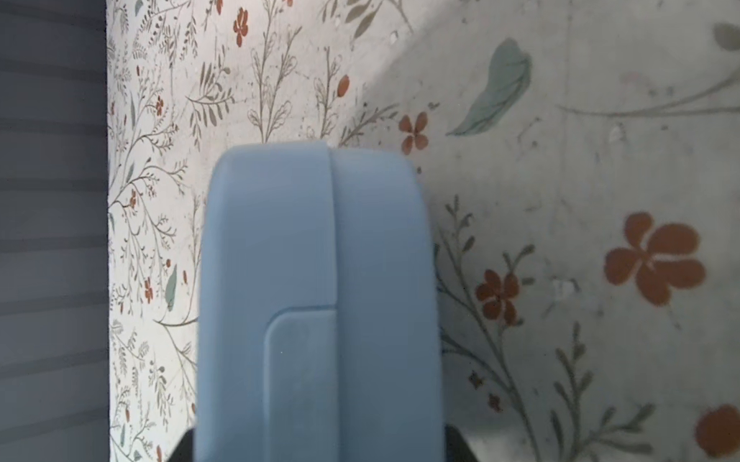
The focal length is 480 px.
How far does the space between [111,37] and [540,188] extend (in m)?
0.445

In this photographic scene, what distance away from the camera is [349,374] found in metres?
0.077

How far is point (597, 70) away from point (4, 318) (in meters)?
0.533

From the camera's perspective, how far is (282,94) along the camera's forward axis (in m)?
0.194

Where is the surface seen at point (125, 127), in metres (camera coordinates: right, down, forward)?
(-0.208, -0.082, 0.383)

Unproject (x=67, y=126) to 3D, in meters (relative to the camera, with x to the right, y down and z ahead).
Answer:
(-0.321, -0.104, 0.471)

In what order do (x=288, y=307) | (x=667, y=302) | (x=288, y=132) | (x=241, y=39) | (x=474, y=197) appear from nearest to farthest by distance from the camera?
(x=288, y=307), (x=667, y=302), (x=474, y=197), (x=288, y=132), (x=241, y=39)

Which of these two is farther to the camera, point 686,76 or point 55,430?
point 55,430

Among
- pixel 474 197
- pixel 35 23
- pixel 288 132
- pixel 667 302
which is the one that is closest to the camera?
pixel 667 302

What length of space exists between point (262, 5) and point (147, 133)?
178 mm

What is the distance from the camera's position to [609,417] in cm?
10.7

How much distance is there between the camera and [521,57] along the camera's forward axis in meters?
0.115

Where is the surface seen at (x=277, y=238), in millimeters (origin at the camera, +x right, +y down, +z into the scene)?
(-15, 1, 78)

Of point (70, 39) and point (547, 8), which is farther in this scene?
point (70, 39)

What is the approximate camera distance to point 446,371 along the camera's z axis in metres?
0.137

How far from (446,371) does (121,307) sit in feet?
1.148

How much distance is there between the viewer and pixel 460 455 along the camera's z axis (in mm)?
91

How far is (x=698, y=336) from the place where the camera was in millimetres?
95

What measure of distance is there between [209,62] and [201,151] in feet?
0.152

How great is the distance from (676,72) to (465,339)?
73 millimetres

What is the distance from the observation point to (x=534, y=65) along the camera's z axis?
113 mm

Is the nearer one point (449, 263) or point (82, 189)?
point (449, 263)

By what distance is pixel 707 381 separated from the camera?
0.310ft
